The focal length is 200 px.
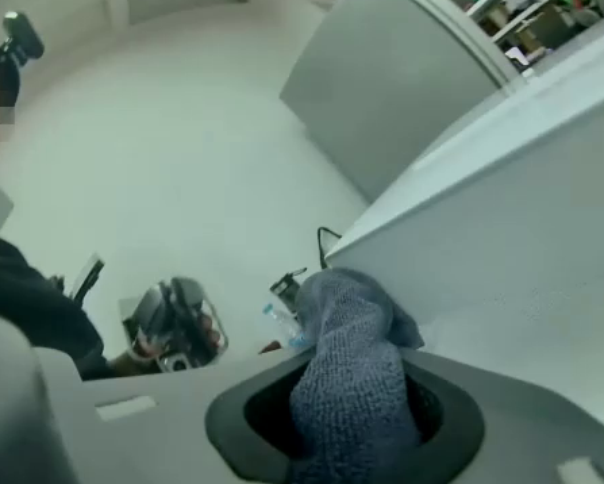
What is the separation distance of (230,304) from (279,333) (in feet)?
0.53

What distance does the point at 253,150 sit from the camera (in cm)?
72.7

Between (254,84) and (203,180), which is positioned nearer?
(203,180)

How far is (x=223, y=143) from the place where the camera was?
0.70m

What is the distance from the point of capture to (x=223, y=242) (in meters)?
0.62

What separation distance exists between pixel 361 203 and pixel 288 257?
36.7 cm

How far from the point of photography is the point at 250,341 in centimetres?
55.6

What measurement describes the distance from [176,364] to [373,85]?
71.1 cm

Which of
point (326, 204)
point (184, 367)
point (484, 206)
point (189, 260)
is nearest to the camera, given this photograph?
point (484, 206)

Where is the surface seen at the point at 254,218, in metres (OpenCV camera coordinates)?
(-0.151, -0.075, 0.661)

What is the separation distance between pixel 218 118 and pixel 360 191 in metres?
0.63

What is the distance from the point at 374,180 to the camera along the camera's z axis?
24.45 inches

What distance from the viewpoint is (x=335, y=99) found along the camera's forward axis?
547mm

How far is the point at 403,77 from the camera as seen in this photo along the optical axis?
39.7 centimetres

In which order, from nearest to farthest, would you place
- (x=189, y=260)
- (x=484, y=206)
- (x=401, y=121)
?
(x=484, y=206), (x=401, y=121), (x=189, y=260)

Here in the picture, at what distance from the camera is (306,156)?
2.552 ft

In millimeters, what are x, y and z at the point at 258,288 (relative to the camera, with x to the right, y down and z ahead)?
(-129, 135, 605)

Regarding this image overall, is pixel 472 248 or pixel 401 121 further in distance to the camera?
pixel 401 121

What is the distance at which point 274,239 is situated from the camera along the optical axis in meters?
0.66

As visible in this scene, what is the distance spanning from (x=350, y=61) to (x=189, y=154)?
1.909 ft

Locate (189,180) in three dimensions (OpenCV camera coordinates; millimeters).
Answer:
(-368, -195, 641)

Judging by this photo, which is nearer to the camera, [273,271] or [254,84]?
[273,271]

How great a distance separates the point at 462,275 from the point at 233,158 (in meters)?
0.76
